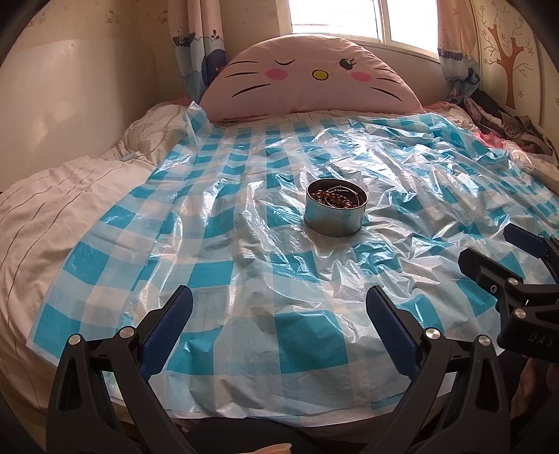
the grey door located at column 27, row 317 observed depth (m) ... can't see any grey door
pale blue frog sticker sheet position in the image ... not visible
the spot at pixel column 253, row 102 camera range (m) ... 0.850
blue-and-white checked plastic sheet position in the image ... column 244, row 279
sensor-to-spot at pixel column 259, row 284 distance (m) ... 0.218
